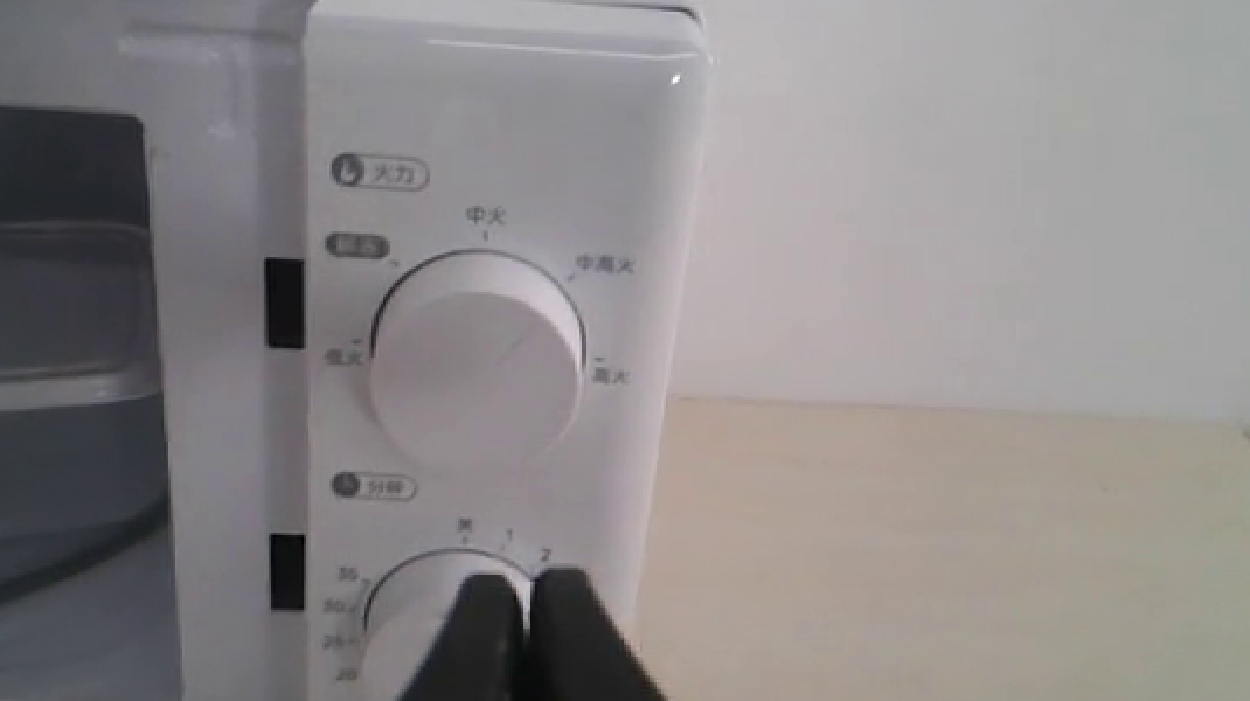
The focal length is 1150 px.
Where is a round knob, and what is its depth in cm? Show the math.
Location: (475, 372)
Edges: (476, 253), (476, 466)
Size in the image = 466 - 253 = 213 px
Physical size ≈ 4.5 cm
Depth = focal length * physical size / size in the image = 1150 * 4.5 / 213 = 24.3 cm
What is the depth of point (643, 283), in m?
0.24
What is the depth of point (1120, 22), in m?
0.54
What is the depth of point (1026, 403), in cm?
64.5
